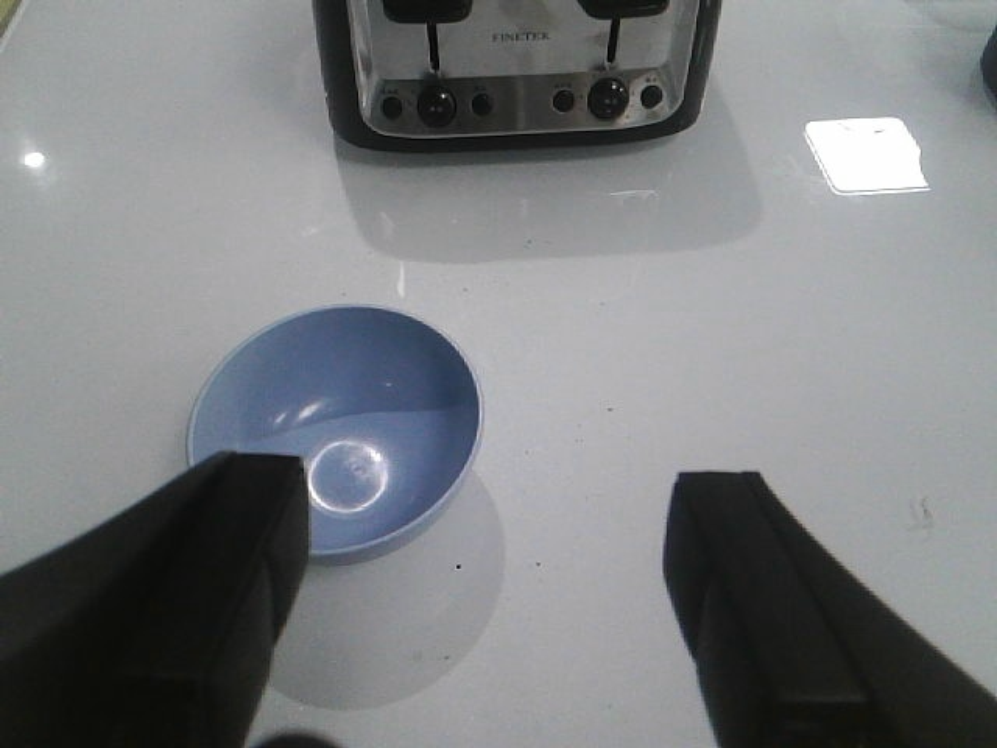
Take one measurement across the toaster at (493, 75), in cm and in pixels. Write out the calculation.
Real size: about 25.3 cm
Edge pixels: (323, 75), (706, 75)
Apparent size = 706 - 323 = 383 px
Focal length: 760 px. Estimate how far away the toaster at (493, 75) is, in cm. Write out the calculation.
Depth = focal length * real size / apparent size = 760 * 25.3 / 383 = 50.2 cm
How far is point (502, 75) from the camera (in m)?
0.506
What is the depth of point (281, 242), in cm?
50.3
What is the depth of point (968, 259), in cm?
48.7
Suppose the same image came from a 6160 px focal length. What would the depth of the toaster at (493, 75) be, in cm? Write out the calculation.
Depth = focal length * real size / apparent size = 6160 * 25.3 / 383 = 406.9 cm
